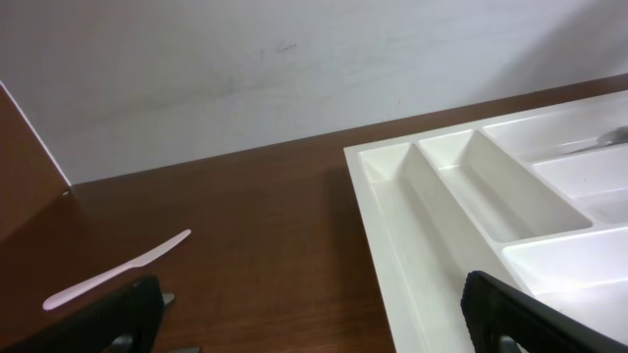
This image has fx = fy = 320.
depth of the spot at pixel x=539, y=52 (mm) = 550
the spot at pixel x=133, y=331-to-spot at pixel x=132, y=98 depth gap (mm) = 501
deeper of the spot at pixel x=550, y=338 and the spot at pixel x=98, y=111 = spot at pixel x=98, y=111
the spot at pixel x=488, y=93 distance to camera (mm) = 584
camera depth of the spot at pixel x=253, y=307 (mm) = 302
straight-line distance the spot at pixel x=539, y=52 to the spot at pixel x=133, y=331 (mm) = 690
